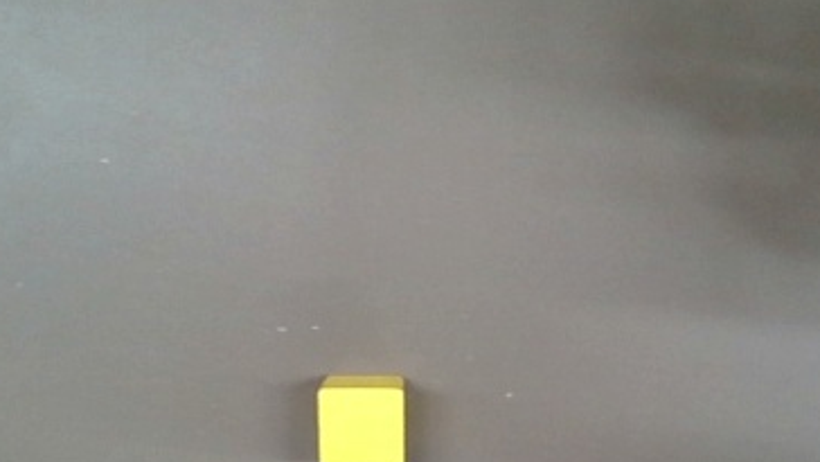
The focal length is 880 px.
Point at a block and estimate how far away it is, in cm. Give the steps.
Location: (366, 427)
Edge pixels: (316, 423), (408, 423)
Apparent size = 408 - 316 = 92 px
Actual size ≈ 5.4 cm
Distance from the camera = focal length * actual size / apparent size = 880 * 5.4 / 92 = 51.7 cm
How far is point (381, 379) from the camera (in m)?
0.542
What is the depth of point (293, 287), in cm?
55.1
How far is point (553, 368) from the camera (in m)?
0.561
